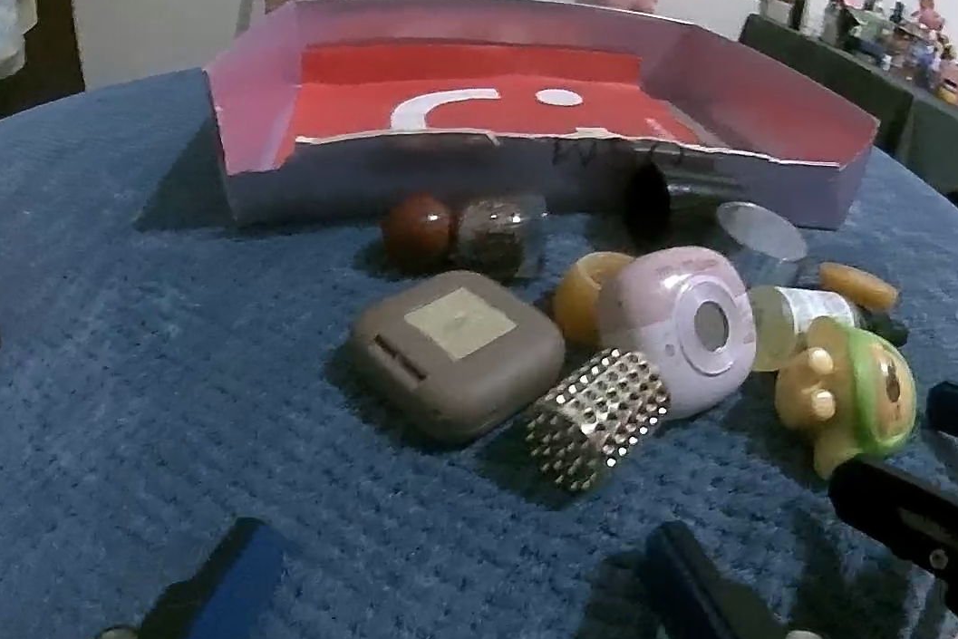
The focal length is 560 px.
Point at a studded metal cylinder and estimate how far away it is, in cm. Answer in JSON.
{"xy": [595, 422], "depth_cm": 12.3}
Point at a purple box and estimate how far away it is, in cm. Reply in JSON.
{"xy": [780, 191], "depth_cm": 22.7}
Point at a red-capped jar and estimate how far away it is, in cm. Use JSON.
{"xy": [463, 232], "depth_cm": 18.6}
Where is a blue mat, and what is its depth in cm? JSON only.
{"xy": [191, 309], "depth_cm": 17.5}
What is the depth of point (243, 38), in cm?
21.0
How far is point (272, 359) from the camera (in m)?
0.16
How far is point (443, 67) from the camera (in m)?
0.36
